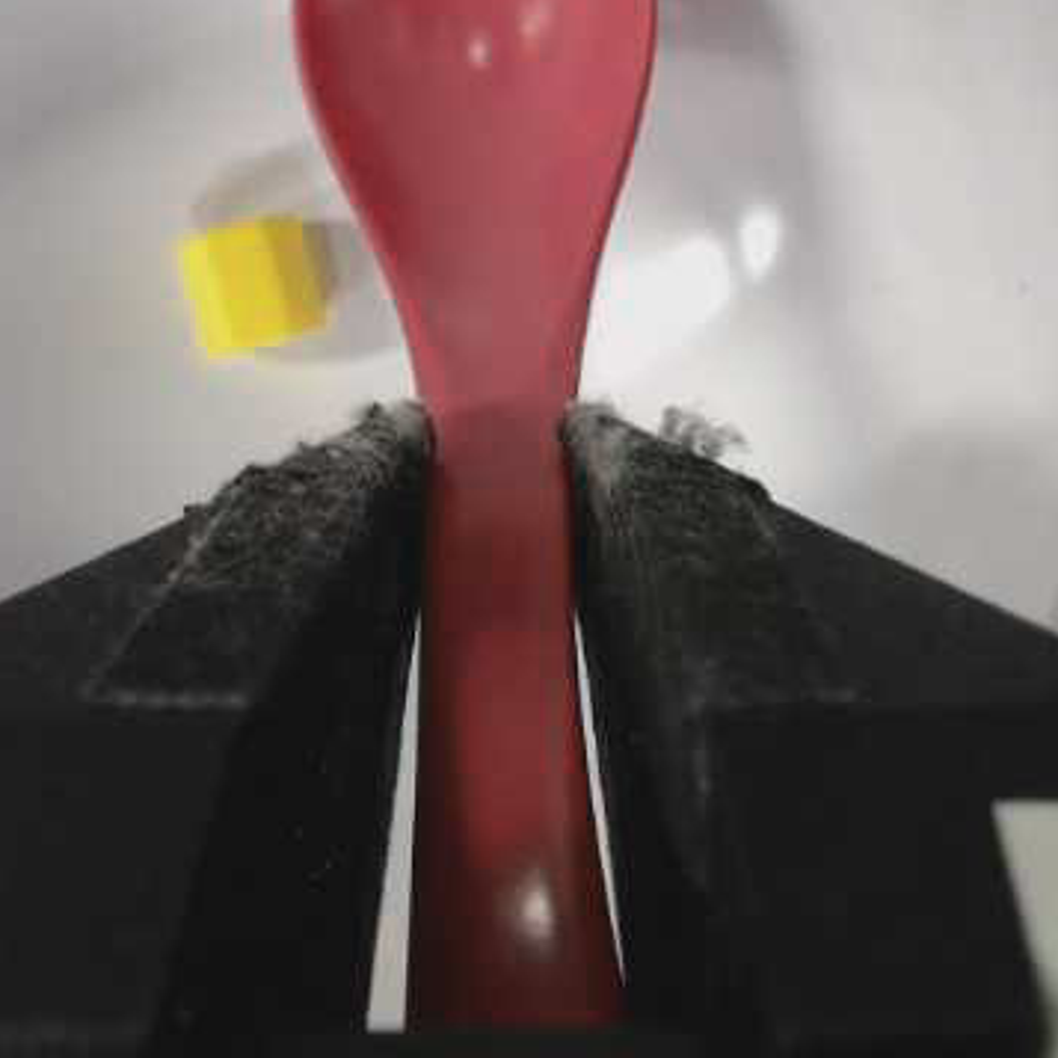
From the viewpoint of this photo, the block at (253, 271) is 24 centimetres away.
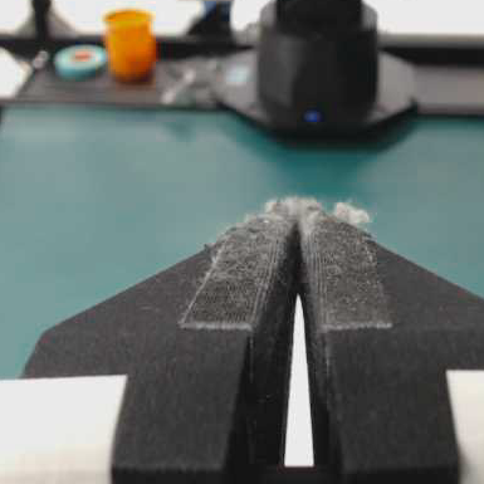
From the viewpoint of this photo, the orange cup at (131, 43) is 91 centimetres away.
